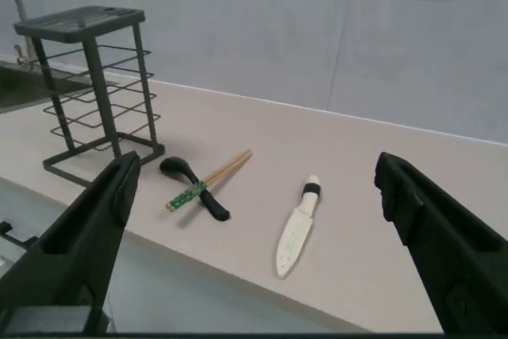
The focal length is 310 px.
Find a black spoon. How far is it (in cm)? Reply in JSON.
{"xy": [174, 164], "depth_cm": 45.1}
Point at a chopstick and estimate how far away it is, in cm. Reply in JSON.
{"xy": [193, 192], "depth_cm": 37.8}
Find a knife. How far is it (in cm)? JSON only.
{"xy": [291, 244], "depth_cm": 33.7}
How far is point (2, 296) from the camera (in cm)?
6.2
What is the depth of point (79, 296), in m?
0.072
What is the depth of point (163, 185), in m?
0.435
